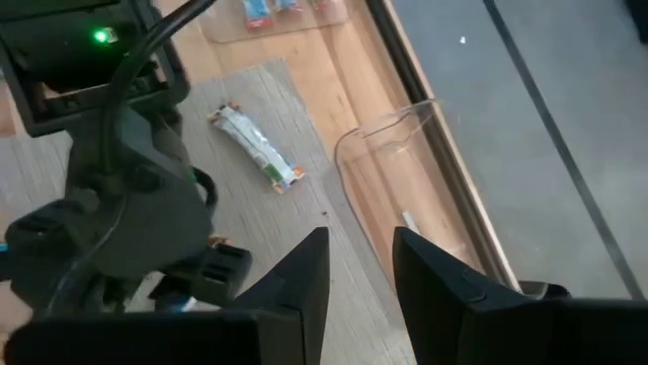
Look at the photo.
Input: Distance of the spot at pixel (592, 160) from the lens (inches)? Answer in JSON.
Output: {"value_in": 68.1}
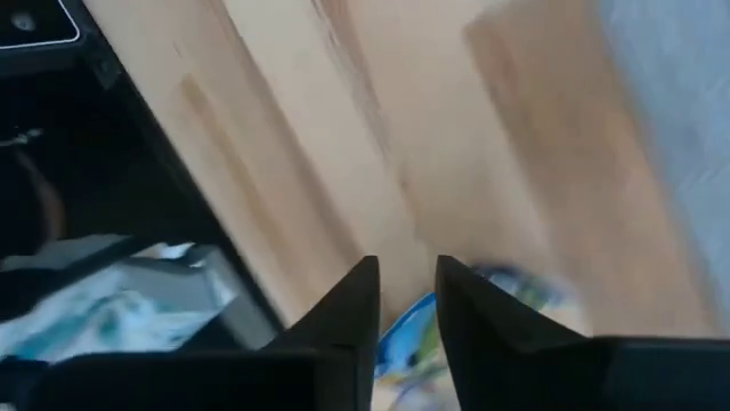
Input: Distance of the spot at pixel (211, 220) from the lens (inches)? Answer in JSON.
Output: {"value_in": 9.8}
